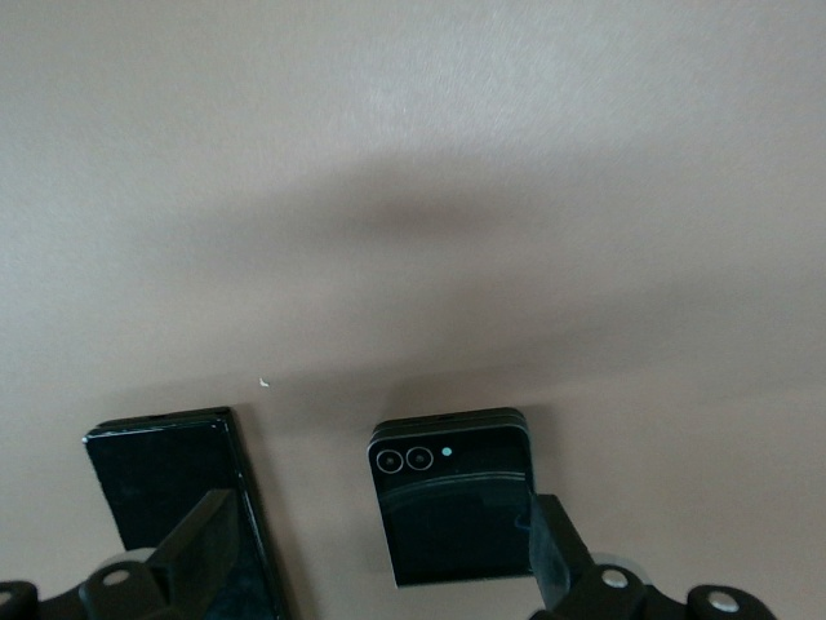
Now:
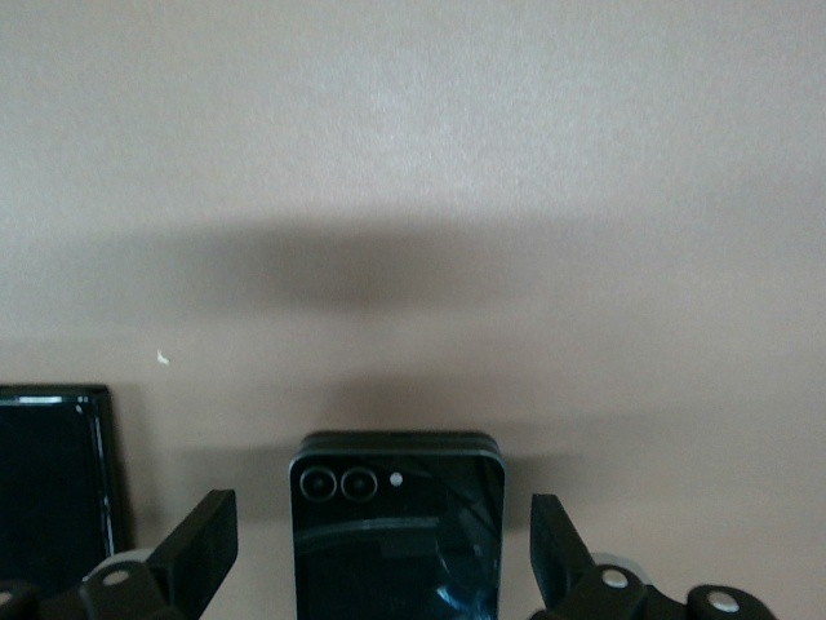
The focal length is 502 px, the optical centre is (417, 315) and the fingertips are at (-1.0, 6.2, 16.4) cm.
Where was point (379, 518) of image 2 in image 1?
[439, 477]
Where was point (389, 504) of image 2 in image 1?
[444, 469]
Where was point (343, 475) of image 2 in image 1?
[407, 453]
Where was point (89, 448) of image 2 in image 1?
[227, 454]
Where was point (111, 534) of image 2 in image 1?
[253, 516]
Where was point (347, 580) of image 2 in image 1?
[423, 526]
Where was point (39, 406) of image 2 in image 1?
[187, 427]
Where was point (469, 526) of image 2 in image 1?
[509, 477]
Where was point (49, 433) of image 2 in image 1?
[198, 446]
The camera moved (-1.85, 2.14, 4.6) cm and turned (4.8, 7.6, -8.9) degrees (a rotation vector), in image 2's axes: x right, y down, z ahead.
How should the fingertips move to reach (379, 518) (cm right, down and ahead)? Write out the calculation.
Same point in image 1: (439, 477)
Lens distortion: small
Corrected for the turn = (439, 477) rotated by (-4.8, -7.6, 8.9) degrees = (342, 522)
Parallax in x = 342 − 379 = -37 px
Pixels from centre = 342 − 417 = -75 px
Depth = (focal length × move right − pixels from centre × move ahead) ÷ parallax = (502 × (-1.85) − (-75) × 4.6) ÷ (-37) = (-928.7 − (-345)) ÷ (-37) = -583.7 ÷ (-37) = 15.8 cm
Right of the camera = (x − centre x) × depth ÷ focal length = (379 − 417) × 15.8 ÷ 502 = -1.2 cm
Down from the camera = (y − centre y) × depth ÷ focal length = (518 − 315) × 15.8 ÷ 502 = 6.4 cm
From the fingertips = (right, down, depth) − fingertips = (-1.2, 6.4, 15.8) − (-1.0, 6.2, 16.4) = (-0.2, 0.2, -0.6) cm
Between the fingers? yes
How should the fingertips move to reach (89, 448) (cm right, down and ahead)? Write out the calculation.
Same point in image 1: (227, 454)
Lens distortion: small, but the point shifts too little to triangulate reliably
Depth ≈ 16.2 cm
Right of the camera ≈ -10.7 cm
Down from the camera ≈ 4.4 cm
From the fingertips = (right, down, depth) − fingertips = (-10.7, 4.4, 16.2) − (-1.0, 6.2, 16.4) = (-9.7, -1.8, -0.2) cm
Between the fingers? no
